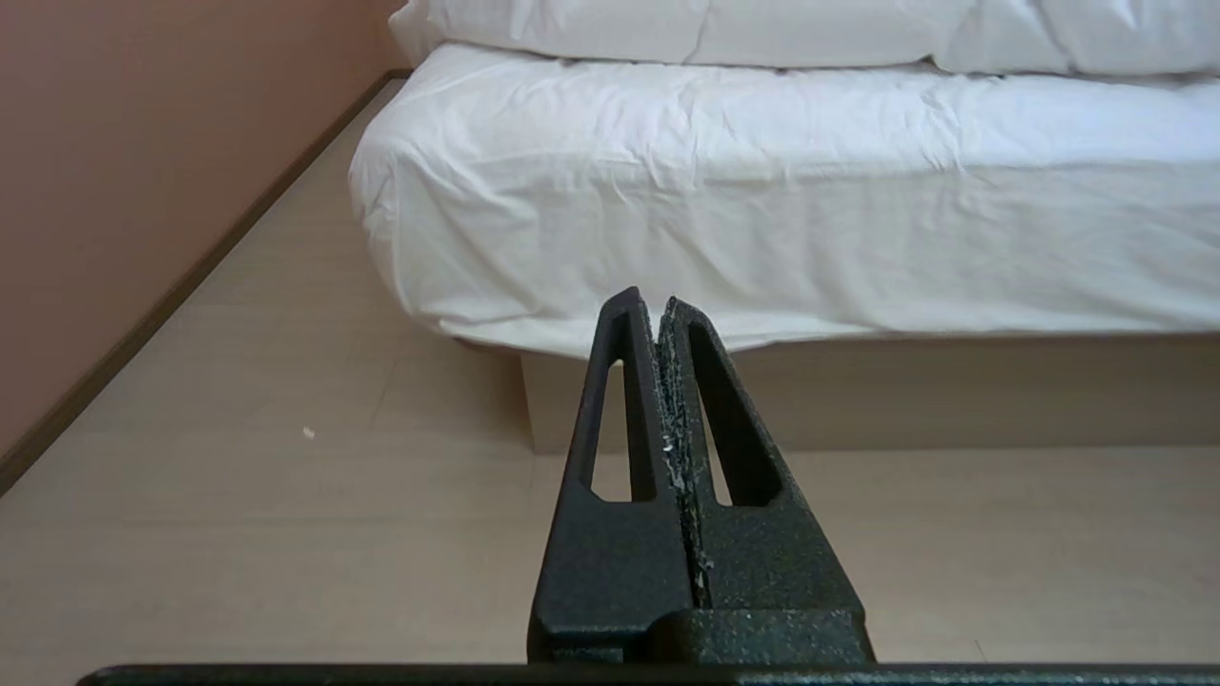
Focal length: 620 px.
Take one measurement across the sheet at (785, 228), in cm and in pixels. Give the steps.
True size: about 34.5 cm
Opposite edges: (780, 340), (793, 71)
Size in pixels = sqrt((793 - 780)^2 + (340 - 71)^2) = 269 px
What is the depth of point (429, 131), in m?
0.714
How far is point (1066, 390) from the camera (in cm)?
95.7
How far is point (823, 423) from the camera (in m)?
0.998
